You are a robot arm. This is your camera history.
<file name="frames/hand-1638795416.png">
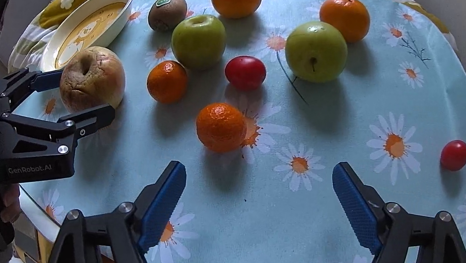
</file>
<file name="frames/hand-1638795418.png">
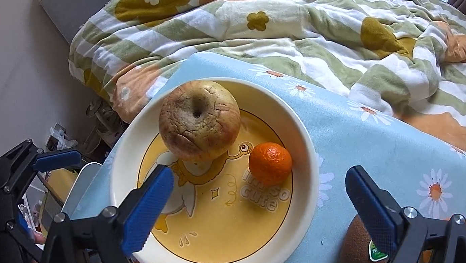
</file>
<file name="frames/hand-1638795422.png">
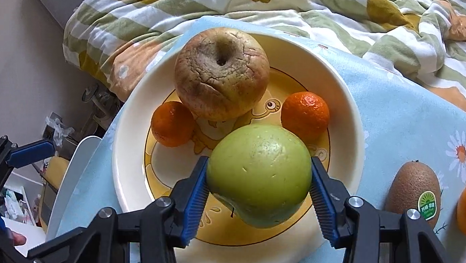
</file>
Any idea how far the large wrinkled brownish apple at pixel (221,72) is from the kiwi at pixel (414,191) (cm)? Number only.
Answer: 15.6
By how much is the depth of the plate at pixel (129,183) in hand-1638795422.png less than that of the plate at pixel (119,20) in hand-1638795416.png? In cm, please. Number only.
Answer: 6.5
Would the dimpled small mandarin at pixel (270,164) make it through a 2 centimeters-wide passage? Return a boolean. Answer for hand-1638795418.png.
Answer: false
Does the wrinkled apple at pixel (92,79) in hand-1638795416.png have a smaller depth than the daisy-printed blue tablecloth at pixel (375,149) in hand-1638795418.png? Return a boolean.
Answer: true
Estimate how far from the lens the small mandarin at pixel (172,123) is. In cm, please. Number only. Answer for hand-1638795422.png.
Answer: 14.6
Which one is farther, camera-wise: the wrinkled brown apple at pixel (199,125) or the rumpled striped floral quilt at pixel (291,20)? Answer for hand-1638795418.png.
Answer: rumpled striped floral quilt
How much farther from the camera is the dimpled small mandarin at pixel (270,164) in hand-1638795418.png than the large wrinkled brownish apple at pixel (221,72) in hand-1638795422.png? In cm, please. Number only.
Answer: 2.7
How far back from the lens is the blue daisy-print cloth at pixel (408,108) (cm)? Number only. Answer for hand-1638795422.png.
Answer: 16.4
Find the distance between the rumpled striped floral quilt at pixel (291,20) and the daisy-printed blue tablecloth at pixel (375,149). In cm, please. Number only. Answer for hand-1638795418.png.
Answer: 46.2
